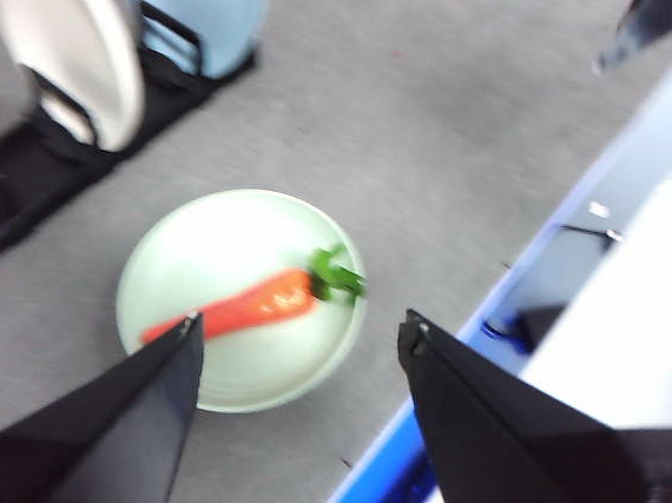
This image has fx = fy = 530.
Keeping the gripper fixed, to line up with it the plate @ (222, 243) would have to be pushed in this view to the right.
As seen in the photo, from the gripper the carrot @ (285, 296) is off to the left.
